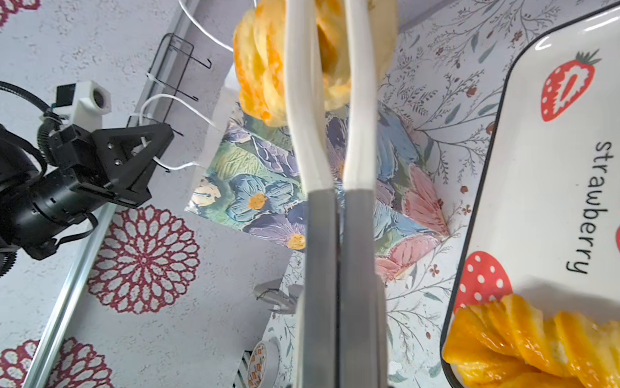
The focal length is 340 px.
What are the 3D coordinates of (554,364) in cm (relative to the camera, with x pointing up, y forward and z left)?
(-11.1, 21.1, -17.0)

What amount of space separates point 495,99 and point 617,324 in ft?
0.883

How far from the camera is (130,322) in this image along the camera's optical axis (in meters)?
0.707

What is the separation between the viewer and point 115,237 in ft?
2.274

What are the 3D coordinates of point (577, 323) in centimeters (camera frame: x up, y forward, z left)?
(-8.3, 20.8, -18.5)

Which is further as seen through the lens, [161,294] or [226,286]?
[226,286]

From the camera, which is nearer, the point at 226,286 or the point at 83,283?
the point at 83,283

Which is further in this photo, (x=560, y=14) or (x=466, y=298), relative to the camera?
(x=560, y=14)

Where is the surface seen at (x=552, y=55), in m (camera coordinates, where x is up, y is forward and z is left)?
(0.134, 0.333, -0.254)

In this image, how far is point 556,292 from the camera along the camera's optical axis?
25.3 centimetres

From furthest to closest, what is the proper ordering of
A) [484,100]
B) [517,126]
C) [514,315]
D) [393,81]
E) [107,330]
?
[107,330]
[393,81]
[484,100]
[517,126]
[514,315]

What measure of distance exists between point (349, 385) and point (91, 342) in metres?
0.790

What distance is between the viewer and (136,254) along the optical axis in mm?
708

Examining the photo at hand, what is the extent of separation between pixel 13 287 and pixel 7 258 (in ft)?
0.937

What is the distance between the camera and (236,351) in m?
0.793

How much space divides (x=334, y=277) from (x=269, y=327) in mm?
705

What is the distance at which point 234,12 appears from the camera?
0.756 metres

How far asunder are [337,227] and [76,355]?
80.1 cm

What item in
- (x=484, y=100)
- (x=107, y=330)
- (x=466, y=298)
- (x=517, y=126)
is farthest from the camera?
(x=107, y=330)

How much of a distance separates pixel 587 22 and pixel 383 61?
1.097 feet

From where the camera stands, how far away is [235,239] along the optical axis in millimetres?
784

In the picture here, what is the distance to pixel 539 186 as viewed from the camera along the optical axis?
0.297 meters

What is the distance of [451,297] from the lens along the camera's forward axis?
32.5 cm
